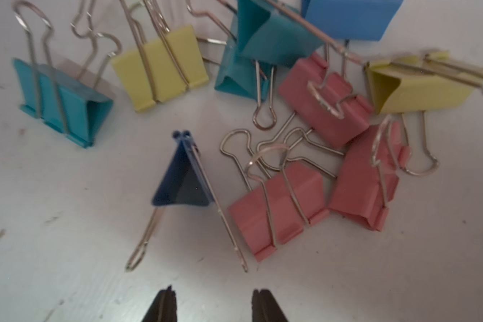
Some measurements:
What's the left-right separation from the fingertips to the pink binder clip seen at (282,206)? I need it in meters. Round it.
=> 0.03 meters to the right
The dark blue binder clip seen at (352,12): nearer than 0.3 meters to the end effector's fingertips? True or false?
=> true
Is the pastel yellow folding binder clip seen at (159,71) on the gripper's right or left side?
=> left
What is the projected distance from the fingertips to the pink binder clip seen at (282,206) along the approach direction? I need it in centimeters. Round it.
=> 5 centimeters
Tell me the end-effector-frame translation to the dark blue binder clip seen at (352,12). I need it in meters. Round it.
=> 0.08 meters to the right, 0.10 meters up, 0.11 meters forward
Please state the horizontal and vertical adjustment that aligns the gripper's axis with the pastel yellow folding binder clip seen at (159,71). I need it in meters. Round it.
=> 0.04 meters to the left, 0.07 meters up
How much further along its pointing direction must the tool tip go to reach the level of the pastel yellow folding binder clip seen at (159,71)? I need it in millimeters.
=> 93 millimeters
